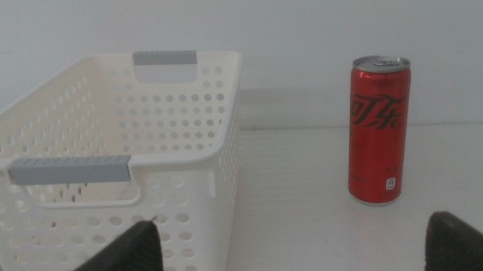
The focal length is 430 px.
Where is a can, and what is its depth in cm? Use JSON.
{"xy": [379, 129], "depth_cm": 40.2}
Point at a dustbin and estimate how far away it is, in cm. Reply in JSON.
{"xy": [117, 175], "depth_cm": 26.5}
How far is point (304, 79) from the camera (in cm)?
61.5
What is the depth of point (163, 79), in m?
0.510
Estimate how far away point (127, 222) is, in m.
0.289
